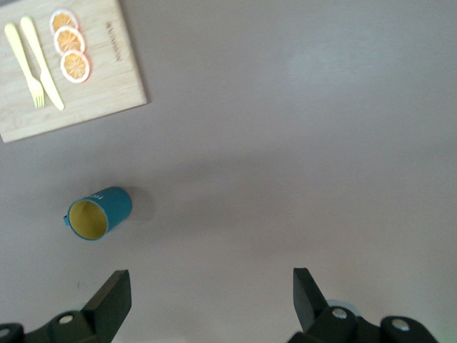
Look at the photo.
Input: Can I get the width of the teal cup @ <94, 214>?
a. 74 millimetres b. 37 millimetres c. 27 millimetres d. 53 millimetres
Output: a.
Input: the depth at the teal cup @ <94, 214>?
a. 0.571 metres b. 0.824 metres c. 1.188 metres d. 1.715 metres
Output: a.
